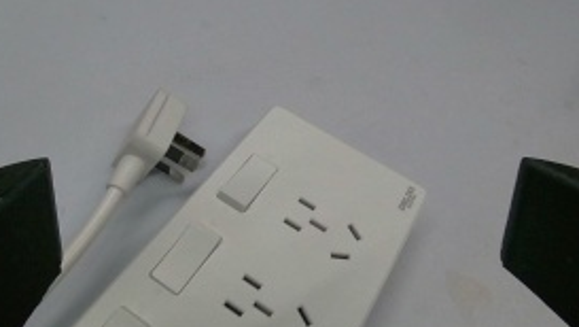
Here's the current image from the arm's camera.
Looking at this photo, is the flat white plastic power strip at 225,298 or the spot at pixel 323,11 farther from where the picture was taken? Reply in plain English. Checking the flat white plastic power strip at 225,298 against the spot at pixel 323,11, the farther from the camera turns out to be the spot at pixel 323,11.
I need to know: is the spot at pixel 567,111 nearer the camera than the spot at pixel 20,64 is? no
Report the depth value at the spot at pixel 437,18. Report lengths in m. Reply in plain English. The image puts the spot at pixel 437,18 at a depth of 0.346 m.
